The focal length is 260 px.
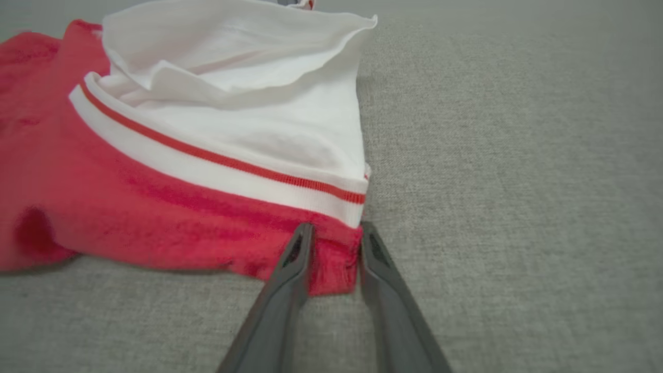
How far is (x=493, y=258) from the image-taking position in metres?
0.087

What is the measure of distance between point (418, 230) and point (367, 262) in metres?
0.030

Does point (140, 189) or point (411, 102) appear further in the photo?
point (411, 102)

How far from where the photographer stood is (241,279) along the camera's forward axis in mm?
88

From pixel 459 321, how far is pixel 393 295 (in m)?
0.029

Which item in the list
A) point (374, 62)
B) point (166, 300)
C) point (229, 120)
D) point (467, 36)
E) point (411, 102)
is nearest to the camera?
point (166, 300)

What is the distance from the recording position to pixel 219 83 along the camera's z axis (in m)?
0.135

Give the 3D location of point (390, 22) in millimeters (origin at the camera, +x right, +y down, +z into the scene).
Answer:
(52, -144, 233)

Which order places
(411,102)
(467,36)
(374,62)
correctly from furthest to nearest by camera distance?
(467,36)
(374,62)
(411,102)

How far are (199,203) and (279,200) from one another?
0.105ft

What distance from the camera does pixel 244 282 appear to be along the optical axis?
3.42 inches

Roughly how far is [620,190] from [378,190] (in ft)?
0.337

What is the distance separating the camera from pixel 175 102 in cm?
13.2

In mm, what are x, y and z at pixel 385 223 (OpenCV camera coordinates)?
(21, 14, 98)

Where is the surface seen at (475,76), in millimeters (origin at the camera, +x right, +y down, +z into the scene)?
(88, -68, 161)

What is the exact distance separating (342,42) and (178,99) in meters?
0.088

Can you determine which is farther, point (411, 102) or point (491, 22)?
point (491, 22)

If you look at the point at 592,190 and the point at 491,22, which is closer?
the point at 592,190

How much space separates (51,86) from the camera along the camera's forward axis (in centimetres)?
15.1

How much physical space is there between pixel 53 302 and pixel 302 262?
9.6cm

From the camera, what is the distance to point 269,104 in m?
0.134

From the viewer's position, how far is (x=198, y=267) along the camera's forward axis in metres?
0.089

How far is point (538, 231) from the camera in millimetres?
93
